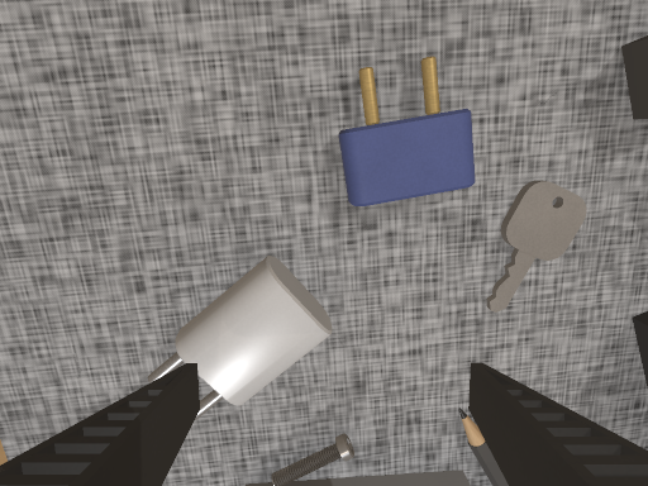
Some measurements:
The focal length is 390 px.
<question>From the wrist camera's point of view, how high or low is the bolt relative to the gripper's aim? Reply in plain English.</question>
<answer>Move 5.2 centimeters down.</answer>
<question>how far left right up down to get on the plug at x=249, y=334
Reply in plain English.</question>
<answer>Approximately 2.6 centimeters to the left and 0.9 centimeters up.</answer>
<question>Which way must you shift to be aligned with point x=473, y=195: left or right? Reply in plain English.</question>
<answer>right</answer>
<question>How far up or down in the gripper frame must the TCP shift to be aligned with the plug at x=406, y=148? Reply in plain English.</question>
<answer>Just 6.5 centimeters up.</answer>
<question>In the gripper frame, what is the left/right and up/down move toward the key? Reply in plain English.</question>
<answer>Jog 7.1 centimeters to the right and 3.8 centimeters up.</answer>
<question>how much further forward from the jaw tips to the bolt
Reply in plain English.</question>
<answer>Something like 3.7 centimeters.</answer>
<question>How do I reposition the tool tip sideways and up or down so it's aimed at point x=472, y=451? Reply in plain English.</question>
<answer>Slide 5.7 centimeters to the right and 5.2 centimeters down.</answer>
